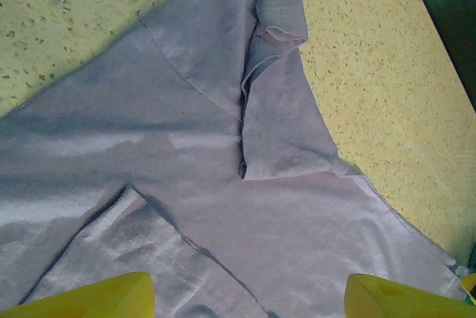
The side of the gripper that the fabric located at (180,161) is on is the left.
Ignoring sideways offset, the fabric located at (180,161) is ahead of the fingertips along the gripper's pointing direction by 122 millimeters.
